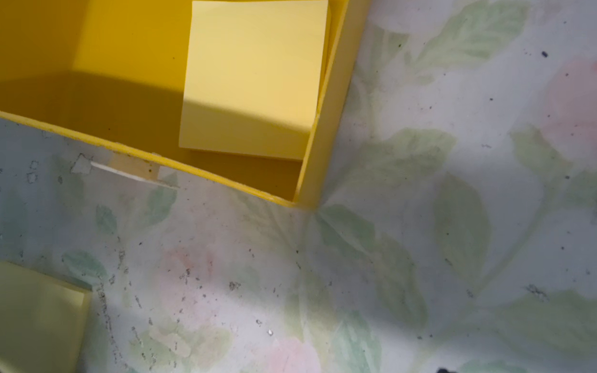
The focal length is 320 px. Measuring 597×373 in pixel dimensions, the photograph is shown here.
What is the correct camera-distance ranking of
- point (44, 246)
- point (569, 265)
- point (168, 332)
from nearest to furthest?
point (569, 265)
point (168, 332)
point (44, 246)

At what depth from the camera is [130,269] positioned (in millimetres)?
194

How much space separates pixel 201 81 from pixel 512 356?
8.02 inches

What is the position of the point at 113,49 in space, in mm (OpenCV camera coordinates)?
(-122, -83, 213)

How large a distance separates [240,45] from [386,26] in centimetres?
8.0

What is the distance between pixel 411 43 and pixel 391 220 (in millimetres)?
88

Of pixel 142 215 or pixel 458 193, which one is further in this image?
pixel 142 215

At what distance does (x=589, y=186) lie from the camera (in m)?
0.154

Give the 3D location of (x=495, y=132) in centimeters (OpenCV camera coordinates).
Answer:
(9.6, -2.4, 16.4)

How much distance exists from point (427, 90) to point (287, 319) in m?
0.135

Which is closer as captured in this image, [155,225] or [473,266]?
[473,266]

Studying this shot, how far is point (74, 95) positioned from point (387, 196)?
0.212 meters

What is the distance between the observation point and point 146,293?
0.626 ft

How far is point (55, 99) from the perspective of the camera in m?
0.209

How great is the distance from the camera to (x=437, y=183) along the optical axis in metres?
0.166

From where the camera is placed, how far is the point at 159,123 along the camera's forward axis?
0.659 ft

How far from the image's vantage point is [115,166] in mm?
205

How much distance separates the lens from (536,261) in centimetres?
15.4

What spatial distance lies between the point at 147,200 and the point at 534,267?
21.1cm

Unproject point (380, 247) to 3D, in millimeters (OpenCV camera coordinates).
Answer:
(42, 30, 168)

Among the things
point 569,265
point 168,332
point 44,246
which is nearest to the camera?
point 569,265

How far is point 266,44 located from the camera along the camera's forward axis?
0.581 feet

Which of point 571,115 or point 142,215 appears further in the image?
point 142,215
